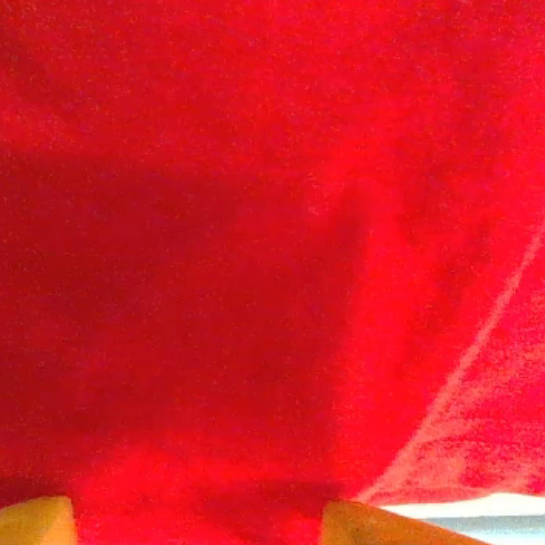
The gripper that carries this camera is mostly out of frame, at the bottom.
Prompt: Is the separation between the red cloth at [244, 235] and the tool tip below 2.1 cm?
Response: no

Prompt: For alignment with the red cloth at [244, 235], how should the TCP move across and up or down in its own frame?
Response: 0.7 cm right, 4.0 cm up

